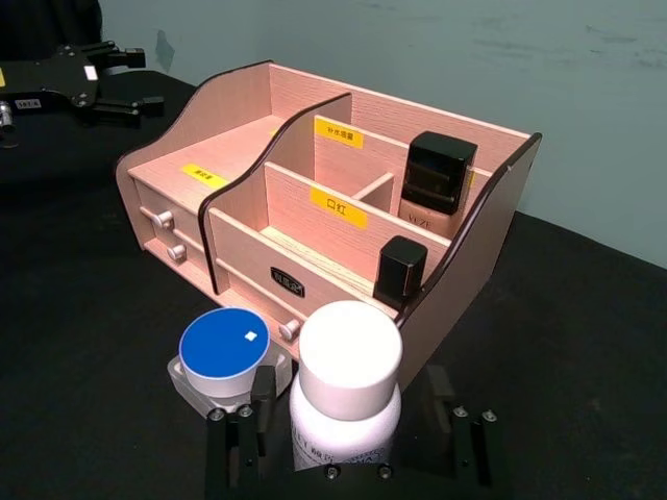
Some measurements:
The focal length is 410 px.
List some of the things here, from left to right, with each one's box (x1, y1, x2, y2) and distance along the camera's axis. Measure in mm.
- pink wooden desktop organizer: [117, 61, 541, 388]; 323 mm
- blue lid jar: [179, 307, 270, 397]; 239 mm

